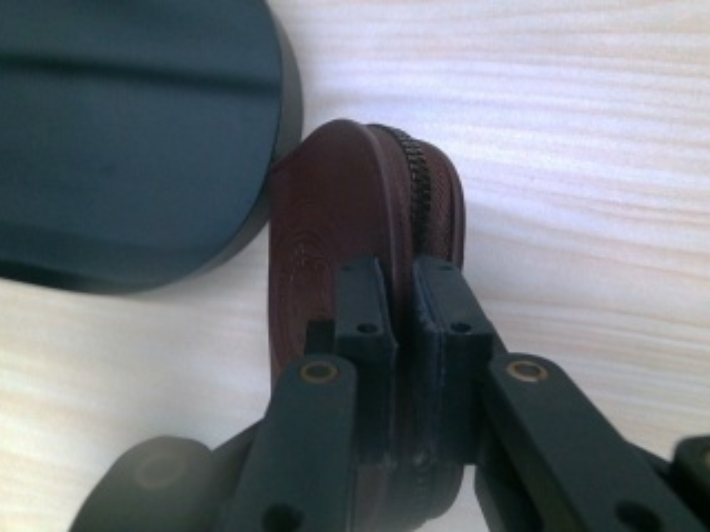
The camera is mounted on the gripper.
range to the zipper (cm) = 12.8
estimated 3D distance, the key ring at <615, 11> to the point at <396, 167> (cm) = no key ring in this image
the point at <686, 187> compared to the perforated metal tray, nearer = no perforated metal tray in view
